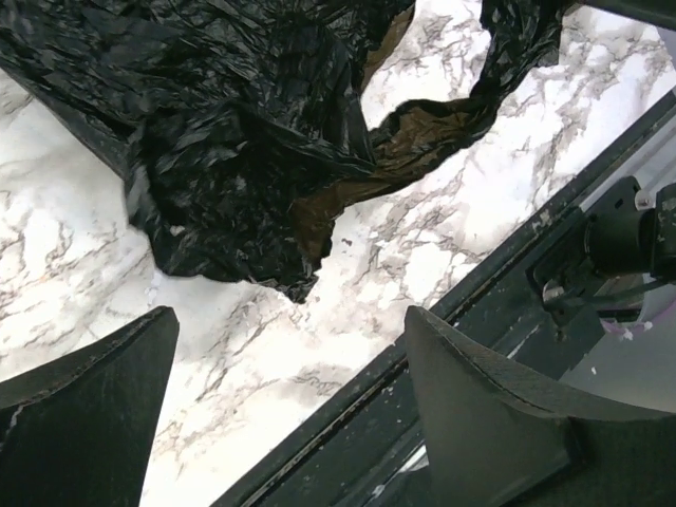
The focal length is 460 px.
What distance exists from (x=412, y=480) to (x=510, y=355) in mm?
150

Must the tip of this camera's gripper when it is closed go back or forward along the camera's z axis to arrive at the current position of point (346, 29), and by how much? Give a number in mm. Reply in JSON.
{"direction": "forward", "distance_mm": 26}

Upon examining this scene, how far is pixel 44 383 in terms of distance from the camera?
0.080 m

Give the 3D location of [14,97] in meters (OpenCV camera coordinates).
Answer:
(-0.209, -0.101, 0.281)

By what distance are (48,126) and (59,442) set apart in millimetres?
282

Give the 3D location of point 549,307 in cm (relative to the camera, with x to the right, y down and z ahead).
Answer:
(21.1, 5.5, 46.7)

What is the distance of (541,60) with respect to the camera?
0.183 meters

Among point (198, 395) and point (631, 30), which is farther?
point (631, 30)

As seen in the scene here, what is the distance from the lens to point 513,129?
0.471 metres

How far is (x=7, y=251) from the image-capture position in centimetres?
27.4

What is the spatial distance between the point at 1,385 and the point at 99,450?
2.3 centimetres

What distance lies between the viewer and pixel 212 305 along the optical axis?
326mm

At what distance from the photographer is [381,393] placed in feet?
1.256

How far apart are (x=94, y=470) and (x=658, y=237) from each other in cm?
46.6

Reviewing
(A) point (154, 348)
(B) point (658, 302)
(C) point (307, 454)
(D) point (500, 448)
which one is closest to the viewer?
(D) point (500, 448)

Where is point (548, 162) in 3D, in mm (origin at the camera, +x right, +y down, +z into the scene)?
(219, -95, 489)

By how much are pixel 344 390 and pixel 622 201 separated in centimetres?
38.7

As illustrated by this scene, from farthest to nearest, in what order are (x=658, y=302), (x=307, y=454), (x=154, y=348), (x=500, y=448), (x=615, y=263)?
(x=658, y=302)
(x=615, y=263)
(x=307, y=454)
(x=154, y=348)
(x=500, y=448)

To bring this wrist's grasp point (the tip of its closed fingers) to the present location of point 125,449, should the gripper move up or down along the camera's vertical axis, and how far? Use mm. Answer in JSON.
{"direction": "down", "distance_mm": 25}

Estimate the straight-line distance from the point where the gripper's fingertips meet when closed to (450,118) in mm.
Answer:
112

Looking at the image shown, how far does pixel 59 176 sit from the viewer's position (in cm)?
28.9

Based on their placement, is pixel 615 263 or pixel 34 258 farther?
pixel 615 263

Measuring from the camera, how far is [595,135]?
1.723ft

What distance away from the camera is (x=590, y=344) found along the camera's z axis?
48.9 cm

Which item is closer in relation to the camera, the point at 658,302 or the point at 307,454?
the point at 307,454

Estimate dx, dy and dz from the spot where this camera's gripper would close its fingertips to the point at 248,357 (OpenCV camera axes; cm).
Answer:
(-5.1, 5.7, 18.7)

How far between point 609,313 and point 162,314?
512mm
